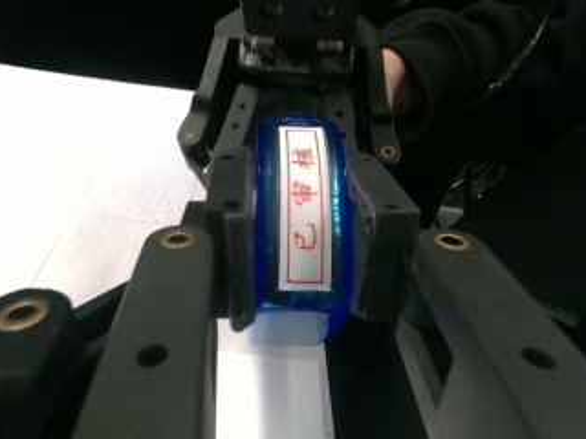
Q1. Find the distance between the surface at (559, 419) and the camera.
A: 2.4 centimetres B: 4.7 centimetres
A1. B

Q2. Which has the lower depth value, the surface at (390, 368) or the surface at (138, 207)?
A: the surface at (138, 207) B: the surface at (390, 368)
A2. B

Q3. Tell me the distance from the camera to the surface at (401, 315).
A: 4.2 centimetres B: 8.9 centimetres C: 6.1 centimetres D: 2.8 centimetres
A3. B

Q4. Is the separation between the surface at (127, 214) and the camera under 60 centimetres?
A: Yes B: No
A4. A

